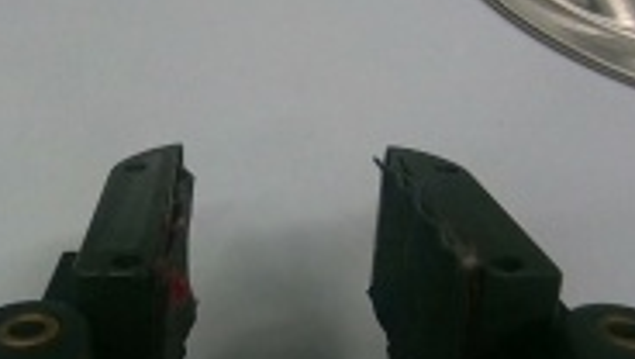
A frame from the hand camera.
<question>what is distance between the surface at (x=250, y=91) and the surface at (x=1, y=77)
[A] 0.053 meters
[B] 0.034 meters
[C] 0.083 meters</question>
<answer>A</answer>
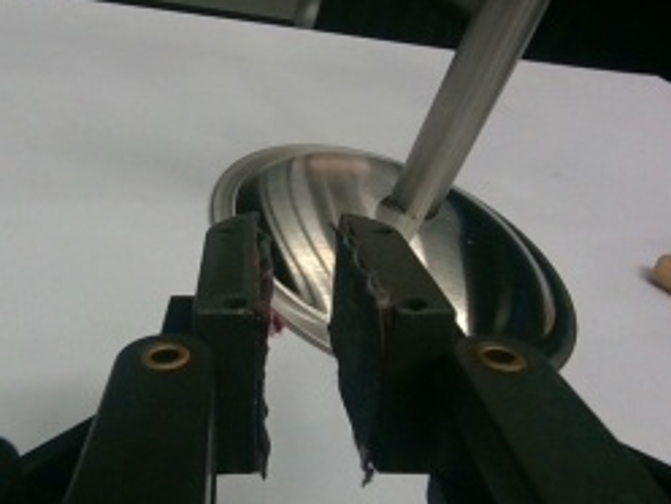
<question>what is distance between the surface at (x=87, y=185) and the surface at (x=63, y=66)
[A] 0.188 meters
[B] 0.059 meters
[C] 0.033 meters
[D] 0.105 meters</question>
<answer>D</answer>
